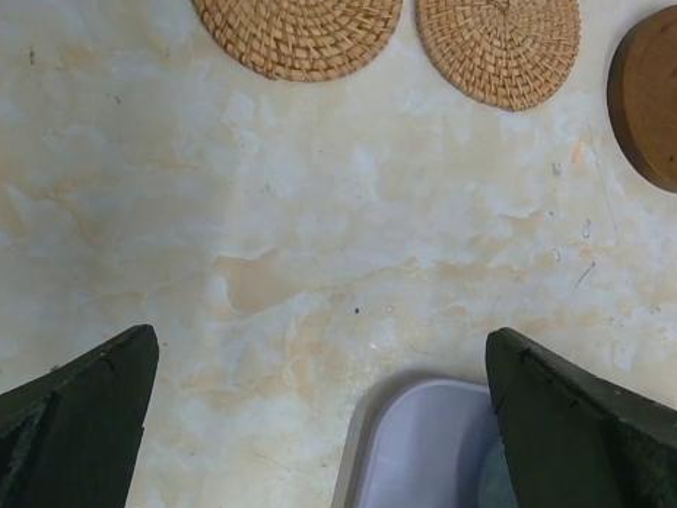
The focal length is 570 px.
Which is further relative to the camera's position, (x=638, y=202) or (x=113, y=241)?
(x=638, y=202)

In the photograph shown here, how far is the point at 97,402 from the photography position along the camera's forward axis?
0.361 feet

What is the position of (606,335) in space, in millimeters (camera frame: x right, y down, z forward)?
(150, 46, 323)

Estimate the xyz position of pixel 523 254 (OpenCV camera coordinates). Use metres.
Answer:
(0.098, 0.001, 0.308)

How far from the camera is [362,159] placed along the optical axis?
281mm

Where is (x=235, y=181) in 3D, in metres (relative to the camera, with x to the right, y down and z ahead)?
(-0.047, -0.033, 0.261)

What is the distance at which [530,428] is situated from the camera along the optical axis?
11.8 centimetres

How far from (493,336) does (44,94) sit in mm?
207

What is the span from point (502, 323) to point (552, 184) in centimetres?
8.1

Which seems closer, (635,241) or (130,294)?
(130,294)

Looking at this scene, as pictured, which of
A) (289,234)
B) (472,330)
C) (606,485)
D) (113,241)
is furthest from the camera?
(472,330)

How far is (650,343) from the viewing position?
1.091 ft

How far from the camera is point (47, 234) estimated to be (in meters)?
0.23

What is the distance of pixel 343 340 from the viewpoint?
0.27m

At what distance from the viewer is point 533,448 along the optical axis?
0.12 m

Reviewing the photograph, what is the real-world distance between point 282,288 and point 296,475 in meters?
0.09

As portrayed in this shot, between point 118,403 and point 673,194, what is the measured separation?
1.106 feet

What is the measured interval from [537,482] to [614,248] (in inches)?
9.76

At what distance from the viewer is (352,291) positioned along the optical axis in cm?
27.6

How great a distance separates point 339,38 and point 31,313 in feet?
0.61

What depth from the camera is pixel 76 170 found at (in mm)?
239

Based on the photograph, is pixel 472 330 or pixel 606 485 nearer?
pixel 606 485

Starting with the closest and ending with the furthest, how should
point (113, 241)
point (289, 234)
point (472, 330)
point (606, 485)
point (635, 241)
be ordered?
point (606, 485)
point (113, 241)
point (289, 234)
point (472, 330)
point (635, 241)
